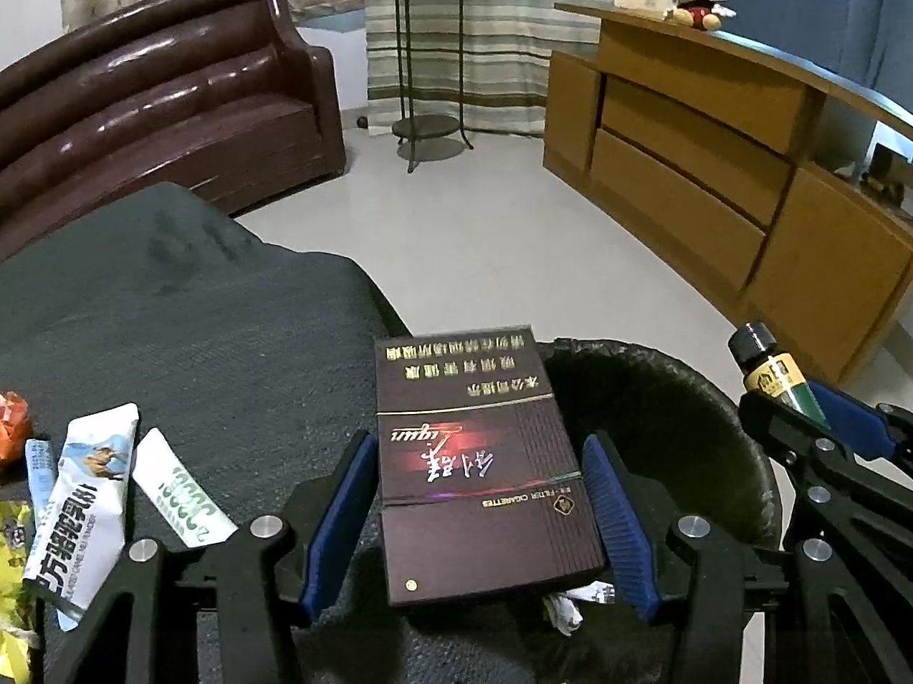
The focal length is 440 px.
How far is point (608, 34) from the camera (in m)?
0.985
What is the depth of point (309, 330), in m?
0.183
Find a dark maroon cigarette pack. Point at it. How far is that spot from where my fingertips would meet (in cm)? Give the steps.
Where the fingertips would meet: pixel (484, 447), depth: about 13.1 cm
Dark maroon cigarette pack: pixel (488, 511), depth: about 10.5 cm
Ahead = object depth - fingertip depth = 10.5 - 13.1 = -2.6 cm
Right of the fingertips: about 0.1 cm
Down from the fingertips: about 1.0 cm
Straight-line distance = sqrt(ahead^2 + right^2 + down^2) = sqrt((-2.6)^2 + 0.1^2 + 1.0^2) = 2.8 cm
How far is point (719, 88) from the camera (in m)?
0.758
